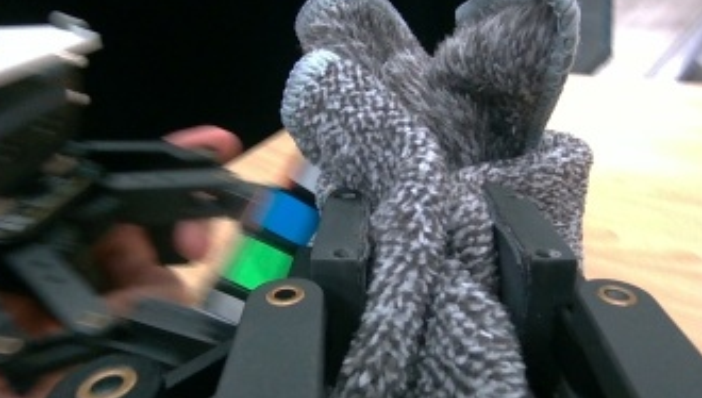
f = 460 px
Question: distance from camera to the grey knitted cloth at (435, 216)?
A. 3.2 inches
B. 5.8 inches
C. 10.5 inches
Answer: A

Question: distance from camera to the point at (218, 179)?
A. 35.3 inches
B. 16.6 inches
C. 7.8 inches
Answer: C

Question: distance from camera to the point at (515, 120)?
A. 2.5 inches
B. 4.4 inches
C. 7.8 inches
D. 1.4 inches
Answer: B

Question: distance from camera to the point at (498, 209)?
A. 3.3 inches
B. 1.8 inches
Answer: A

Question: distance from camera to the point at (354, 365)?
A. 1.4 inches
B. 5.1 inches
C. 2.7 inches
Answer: C

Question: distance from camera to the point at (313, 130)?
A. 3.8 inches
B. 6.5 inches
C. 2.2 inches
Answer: A

